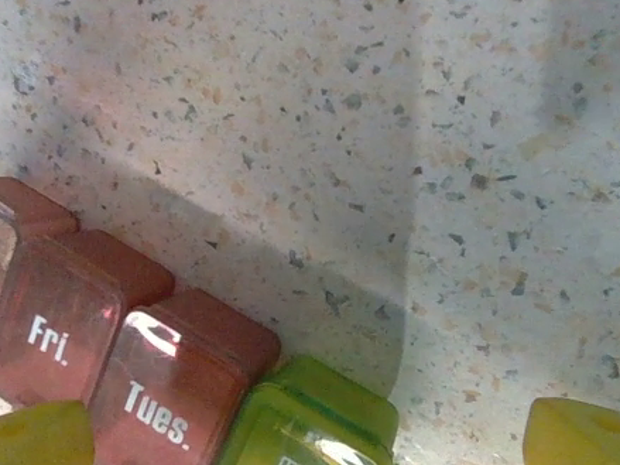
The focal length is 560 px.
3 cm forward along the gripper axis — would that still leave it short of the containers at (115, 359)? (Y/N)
N
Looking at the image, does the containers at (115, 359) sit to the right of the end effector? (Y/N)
N
